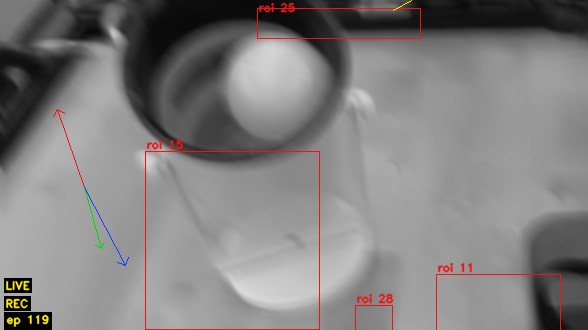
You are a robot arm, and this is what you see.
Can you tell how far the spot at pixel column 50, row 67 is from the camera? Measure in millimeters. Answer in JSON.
{"result_mm": 699}
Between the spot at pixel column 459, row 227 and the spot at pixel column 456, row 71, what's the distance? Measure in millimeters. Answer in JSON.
{"result_mm": 194}
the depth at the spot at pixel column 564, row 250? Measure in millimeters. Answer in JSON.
{"result_mm": 361}
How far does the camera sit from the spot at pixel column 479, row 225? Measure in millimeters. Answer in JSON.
{"result_mm": 469}
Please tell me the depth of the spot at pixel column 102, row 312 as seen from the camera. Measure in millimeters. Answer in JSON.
{"result_mm": 483}
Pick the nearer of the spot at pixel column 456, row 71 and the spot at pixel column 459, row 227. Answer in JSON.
{"result": "spot at pixel column 459, row 227"}
